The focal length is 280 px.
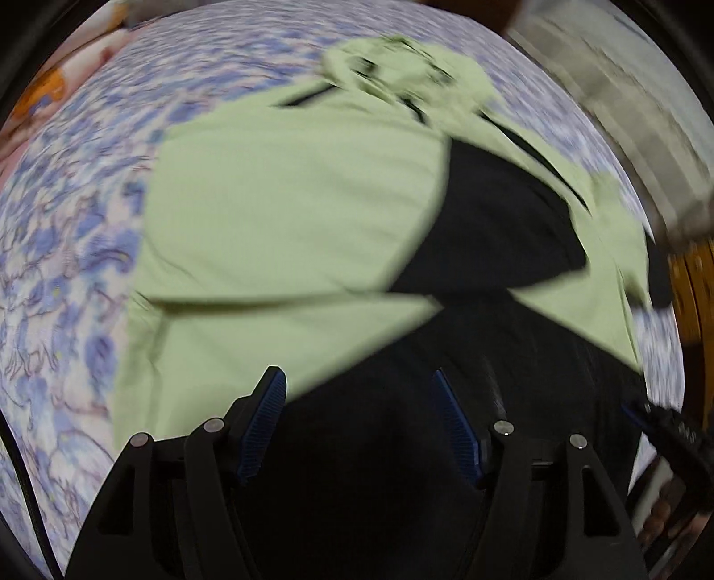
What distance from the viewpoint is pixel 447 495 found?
0.494 feet

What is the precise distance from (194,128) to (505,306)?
1.135 ft

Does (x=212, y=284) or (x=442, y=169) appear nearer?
(x=212, y=284)

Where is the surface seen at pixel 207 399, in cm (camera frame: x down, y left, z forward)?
(6.2, 9.4, 14.9)

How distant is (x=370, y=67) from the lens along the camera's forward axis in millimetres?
254

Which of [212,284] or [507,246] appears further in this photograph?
[507,246]

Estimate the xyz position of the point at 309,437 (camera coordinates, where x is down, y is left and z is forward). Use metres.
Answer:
(0.083, 0.028, 0.153)

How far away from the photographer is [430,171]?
22.5cm

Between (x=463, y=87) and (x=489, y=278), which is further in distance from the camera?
(x=463, y=87)

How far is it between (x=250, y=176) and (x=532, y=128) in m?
0.43

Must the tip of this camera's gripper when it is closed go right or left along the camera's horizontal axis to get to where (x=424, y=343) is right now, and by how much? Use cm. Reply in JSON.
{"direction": "right", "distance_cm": 4.6}

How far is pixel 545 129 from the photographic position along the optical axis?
331 mm

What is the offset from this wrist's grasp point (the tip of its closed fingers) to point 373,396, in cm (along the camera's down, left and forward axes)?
(2.4, -1.2, 3.5)

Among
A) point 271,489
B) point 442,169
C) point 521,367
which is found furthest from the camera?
point 442,169

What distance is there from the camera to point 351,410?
6.36 inches

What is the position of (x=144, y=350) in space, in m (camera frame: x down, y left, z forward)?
(0.032, 0.141, 0.143)

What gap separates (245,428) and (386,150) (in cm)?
23.9

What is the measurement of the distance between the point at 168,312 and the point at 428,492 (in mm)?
220

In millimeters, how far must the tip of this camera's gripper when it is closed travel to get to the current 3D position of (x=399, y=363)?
52

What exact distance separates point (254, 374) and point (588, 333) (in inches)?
12.12

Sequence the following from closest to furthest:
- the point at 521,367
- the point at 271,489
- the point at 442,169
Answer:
the point at 271,489 → the point at 521,367 → the point at 442,169

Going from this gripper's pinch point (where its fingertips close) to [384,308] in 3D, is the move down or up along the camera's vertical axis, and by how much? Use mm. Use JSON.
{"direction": "up", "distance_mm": 31}

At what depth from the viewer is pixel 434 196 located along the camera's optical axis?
21.7cm

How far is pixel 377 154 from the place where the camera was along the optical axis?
0.22 m

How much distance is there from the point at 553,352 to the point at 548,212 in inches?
6.32

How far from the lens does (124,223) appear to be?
186 mm

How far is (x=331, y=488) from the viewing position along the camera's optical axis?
0.473 feet
